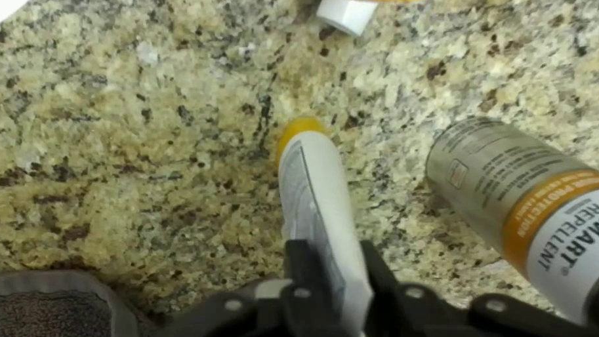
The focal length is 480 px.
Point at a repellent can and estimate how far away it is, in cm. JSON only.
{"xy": [549, 219], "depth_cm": 18.3}
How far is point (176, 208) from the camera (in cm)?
26.5
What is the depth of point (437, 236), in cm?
29.3
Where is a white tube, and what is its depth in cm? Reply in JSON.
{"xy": [329, 194], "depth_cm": 16.4}
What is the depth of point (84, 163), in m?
0.25
